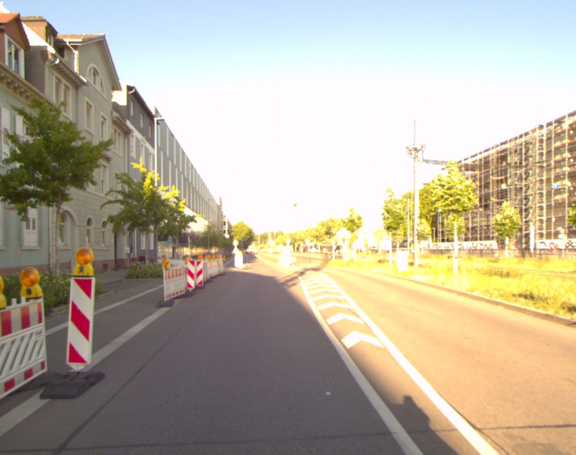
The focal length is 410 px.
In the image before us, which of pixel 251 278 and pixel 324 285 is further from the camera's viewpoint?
pixel 251 278

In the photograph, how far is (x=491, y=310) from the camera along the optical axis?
10.2 m

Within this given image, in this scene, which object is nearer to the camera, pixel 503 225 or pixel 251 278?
pixel 251 278

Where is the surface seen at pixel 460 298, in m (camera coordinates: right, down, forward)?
(5.07, 2.12, 12.45)

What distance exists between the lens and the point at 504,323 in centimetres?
845

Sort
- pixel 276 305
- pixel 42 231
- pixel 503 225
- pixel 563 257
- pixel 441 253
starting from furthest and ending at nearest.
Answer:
1. pixel 441 253
2. pixel 503 225
3. pixel 563 257
4. pixel 42 231
5. pixel 276 305

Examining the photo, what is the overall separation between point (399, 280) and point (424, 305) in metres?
8.02

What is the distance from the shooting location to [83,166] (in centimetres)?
1214

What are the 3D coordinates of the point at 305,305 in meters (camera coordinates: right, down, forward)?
(0.45, 2.24, 11.55)

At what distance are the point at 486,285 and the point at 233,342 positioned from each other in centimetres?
1062

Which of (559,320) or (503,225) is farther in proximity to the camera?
(503,225)

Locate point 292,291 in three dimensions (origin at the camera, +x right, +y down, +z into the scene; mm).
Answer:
(108, 2458, 15479)

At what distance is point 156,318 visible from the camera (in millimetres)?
9912

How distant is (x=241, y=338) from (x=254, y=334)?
0.29 metres

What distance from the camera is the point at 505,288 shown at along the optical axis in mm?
13633

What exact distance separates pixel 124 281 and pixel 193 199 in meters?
52.5

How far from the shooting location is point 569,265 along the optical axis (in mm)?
29361

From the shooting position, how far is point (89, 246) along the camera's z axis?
24666 mm

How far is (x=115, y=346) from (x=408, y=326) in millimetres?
5675

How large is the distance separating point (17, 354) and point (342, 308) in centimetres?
805

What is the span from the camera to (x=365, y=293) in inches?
558

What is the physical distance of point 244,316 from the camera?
1013 cm

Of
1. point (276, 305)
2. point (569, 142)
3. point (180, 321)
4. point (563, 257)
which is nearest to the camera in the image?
point (180, 321)
